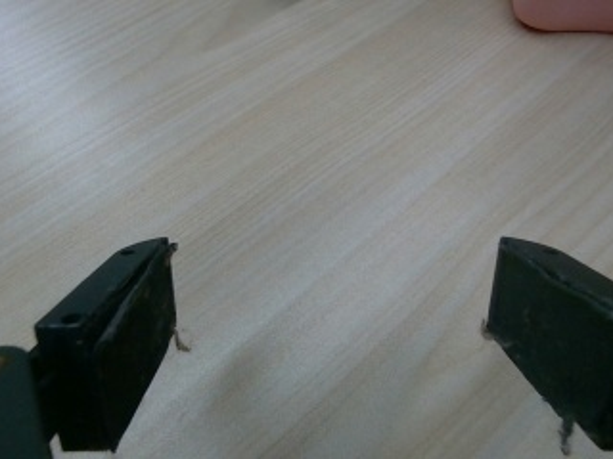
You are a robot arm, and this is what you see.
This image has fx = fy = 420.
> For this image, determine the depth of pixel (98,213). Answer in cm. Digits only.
15.5
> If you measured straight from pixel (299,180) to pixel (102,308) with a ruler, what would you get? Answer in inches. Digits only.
3.9
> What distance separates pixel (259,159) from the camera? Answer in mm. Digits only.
164
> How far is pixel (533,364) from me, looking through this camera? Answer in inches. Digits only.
3.0
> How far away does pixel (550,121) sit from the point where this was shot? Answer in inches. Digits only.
6.5
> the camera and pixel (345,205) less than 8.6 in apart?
Yes.
